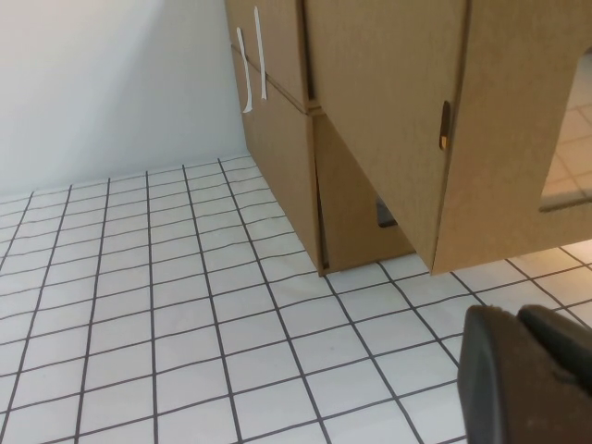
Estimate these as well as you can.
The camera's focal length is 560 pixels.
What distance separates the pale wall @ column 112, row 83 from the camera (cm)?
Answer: 65.3 centimetres.
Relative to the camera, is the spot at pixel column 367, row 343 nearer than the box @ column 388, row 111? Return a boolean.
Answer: False
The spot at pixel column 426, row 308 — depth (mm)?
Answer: 400 millimetres.
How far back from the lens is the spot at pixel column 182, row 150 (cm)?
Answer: 71.5 centimetres.
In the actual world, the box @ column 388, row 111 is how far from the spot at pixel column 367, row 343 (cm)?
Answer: 17.4 centimetres.
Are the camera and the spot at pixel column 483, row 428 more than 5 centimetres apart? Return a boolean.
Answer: True
